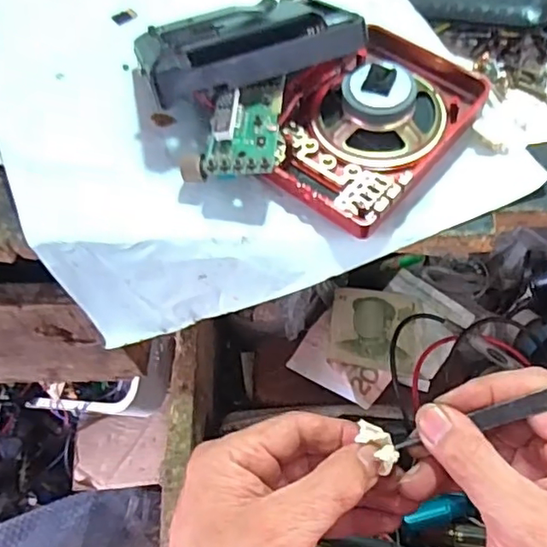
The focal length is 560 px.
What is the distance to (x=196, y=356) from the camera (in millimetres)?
351

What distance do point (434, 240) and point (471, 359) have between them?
0.159 m

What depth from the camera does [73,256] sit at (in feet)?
0.958

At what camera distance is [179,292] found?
30.0 cm

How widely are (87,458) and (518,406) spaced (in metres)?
0.771

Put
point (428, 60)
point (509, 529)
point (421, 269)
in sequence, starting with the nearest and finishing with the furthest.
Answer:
point (509, 529), point (428, 60), point (421, 269)

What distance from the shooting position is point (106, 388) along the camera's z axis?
810 millimetres

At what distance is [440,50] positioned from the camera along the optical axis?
0.324 metres

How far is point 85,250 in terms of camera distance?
0.956 ft

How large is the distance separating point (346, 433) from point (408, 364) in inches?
4.74

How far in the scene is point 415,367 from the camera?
1.222 feet

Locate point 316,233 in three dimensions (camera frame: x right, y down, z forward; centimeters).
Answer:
(2.2, -2.0, 28.1)

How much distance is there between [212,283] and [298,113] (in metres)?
0.105

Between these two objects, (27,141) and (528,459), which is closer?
(528,459)

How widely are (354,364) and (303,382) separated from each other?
0.037 meters

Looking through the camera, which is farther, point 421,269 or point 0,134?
point 421,269

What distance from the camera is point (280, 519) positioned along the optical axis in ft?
0.774

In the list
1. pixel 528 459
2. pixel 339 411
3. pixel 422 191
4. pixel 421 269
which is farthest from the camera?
pixel 421 269

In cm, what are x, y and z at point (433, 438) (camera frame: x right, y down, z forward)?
(7.3, 7.5, 25.3)

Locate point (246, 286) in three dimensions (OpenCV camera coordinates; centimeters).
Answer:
(-1.3, 0.7, 29.1)

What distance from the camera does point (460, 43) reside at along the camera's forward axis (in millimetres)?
346

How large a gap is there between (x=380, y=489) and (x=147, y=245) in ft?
0.547

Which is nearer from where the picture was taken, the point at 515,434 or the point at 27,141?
the point at 515,434
